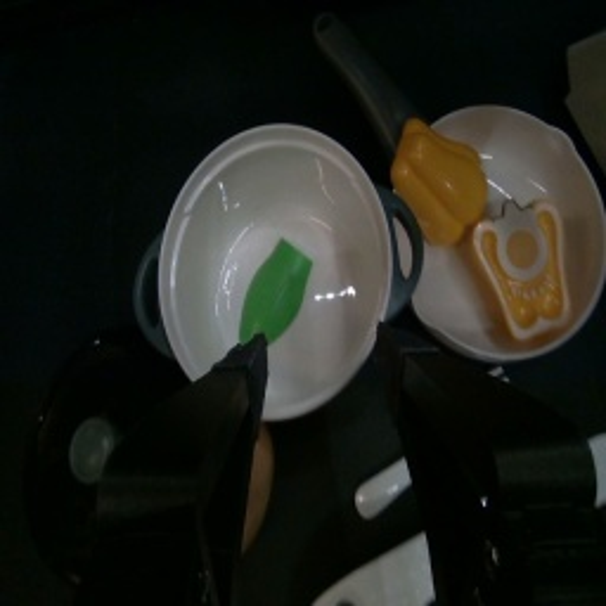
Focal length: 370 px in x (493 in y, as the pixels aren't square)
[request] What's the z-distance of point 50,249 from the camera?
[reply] 321 millimeters.
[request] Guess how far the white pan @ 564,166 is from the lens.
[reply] 274 millimeters.
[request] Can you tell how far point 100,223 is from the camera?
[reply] 325 millimeters.
